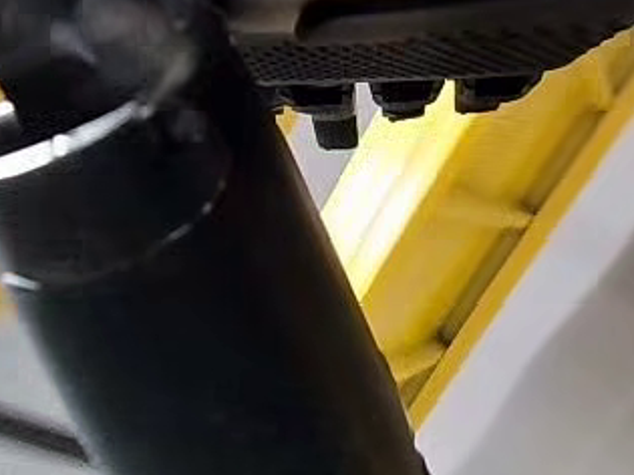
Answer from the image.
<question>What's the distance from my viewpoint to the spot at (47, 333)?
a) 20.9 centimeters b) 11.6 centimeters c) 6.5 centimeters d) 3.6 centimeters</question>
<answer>c) 6.5 centimeters</answer>
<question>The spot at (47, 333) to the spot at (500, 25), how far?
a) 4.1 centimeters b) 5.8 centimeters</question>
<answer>b) 5.8 centimeters</answer>
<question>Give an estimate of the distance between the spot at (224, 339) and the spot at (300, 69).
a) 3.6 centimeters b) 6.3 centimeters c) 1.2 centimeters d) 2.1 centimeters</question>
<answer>a) 3.6 centimeters</answer>
